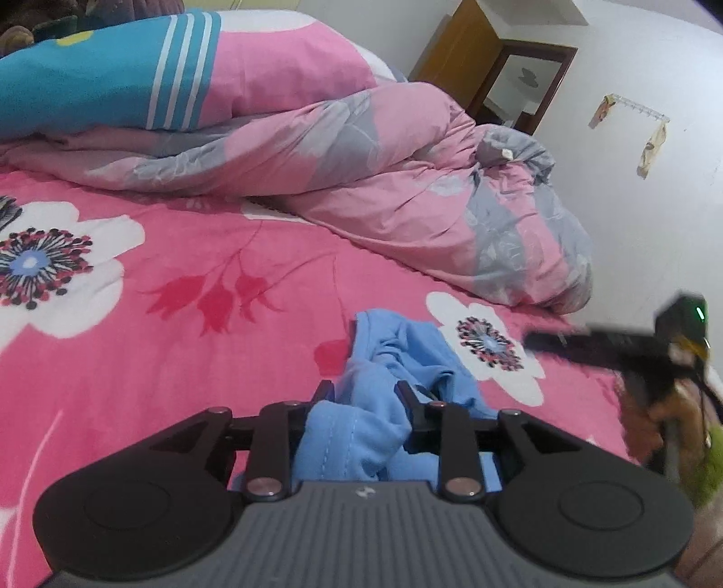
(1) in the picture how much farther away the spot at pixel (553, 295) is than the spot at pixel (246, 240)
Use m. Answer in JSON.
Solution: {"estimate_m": 0.345}
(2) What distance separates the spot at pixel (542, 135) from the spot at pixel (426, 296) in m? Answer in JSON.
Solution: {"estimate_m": 2.087}
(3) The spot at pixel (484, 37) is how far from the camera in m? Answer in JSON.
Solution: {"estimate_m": 1.924}
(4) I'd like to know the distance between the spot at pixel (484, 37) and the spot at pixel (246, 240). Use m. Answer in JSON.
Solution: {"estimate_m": 2.818}
